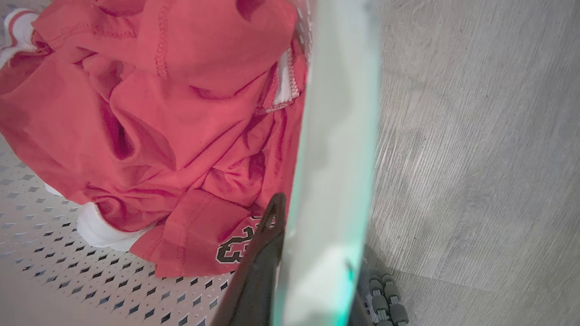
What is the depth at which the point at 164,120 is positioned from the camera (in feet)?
0.43

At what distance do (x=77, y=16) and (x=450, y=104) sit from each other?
0.41 m

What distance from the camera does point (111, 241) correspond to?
0.18 metres

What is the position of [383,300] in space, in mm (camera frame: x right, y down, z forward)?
(147, 217, 339)

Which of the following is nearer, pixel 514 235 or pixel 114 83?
pixel 114 83

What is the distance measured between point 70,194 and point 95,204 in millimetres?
22

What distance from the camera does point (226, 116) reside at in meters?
0.13

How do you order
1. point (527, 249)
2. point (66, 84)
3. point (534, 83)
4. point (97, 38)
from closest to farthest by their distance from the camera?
point (97, 38) < point (66, 84) < point (534, 83) < point (527, 249)

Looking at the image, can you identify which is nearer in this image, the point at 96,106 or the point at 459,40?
the point at 96,106

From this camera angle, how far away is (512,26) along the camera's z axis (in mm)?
290

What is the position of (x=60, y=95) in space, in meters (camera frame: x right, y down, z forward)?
(-0.150, -0.044, 0.140)

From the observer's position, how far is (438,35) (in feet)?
1.01

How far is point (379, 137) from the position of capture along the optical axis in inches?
13.59

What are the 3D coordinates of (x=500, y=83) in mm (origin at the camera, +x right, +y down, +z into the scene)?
(304, -112, 306)

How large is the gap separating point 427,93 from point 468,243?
0.843ft

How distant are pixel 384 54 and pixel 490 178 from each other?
0.814ft

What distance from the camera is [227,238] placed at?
0.17m

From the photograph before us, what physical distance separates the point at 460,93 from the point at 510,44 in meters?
0.09

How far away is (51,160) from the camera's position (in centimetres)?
16.0

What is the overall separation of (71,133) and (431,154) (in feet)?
1.36

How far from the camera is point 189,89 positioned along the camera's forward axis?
12.2cm

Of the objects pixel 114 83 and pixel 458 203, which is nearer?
pixel 114 83

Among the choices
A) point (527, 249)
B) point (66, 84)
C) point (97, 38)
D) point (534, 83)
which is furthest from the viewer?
point (527, 249)
